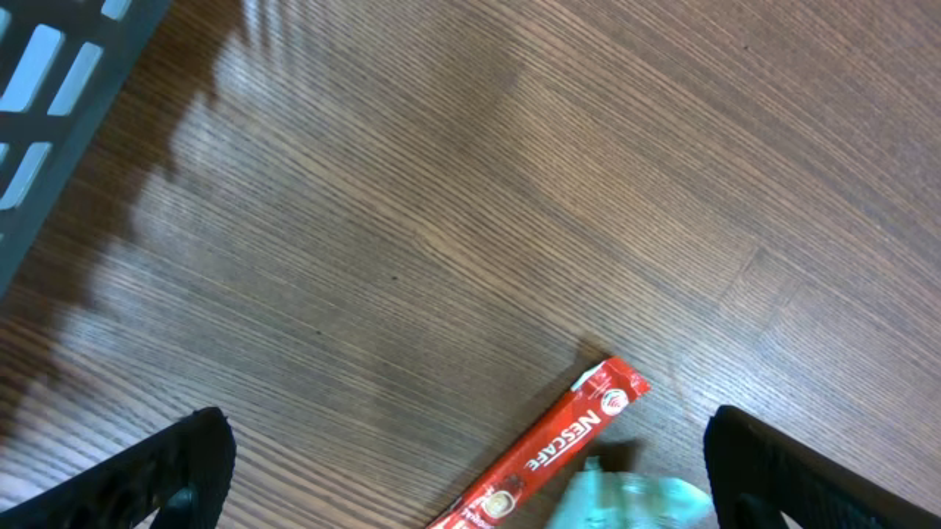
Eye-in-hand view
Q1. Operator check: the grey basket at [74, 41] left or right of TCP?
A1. left

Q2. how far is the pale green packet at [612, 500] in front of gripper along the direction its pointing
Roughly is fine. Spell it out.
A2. four inches

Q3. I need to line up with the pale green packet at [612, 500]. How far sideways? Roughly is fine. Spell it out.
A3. right by three inches

